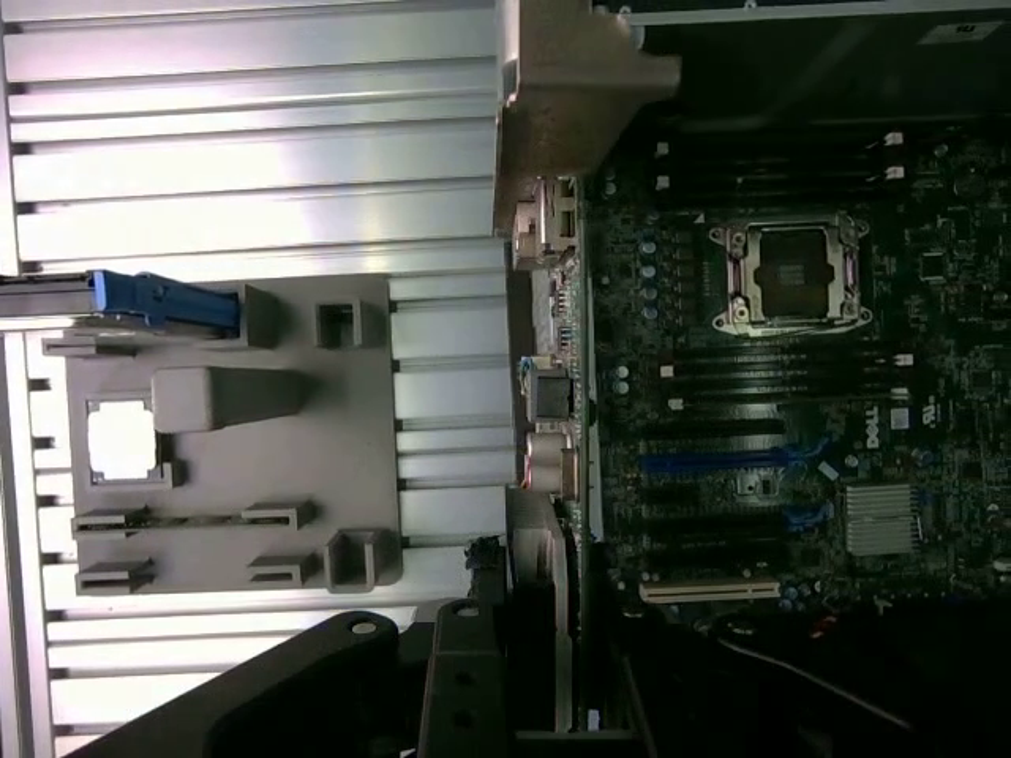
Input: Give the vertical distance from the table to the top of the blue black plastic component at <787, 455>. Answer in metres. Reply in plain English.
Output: Measured up from the table, the highest point of the blue black plastic component at <787, 455> is at 0.016 meters.
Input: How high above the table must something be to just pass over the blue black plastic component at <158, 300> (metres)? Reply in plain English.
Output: Measured up from the table, the highest point of the blue black plastic component at <158, 300> is at 0.165 meters.
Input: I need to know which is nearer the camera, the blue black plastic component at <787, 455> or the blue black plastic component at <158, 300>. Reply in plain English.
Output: Comparing the blue black plastic component at <787, 455> and the blue black plastic component at <158, 300>, the smaller distance from the camera belongs to the blue black plastic component at <158, 300>.
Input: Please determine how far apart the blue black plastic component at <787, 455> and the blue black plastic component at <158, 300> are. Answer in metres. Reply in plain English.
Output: The 3D distance between the blue black plastic component at <787, 455> and the blue black plastic component at <158, 300> comes to 0.368 meters.
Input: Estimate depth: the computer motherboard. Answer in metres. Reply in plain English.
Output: The z-distance from the camera to the computer motherboard is 0.392 meters.
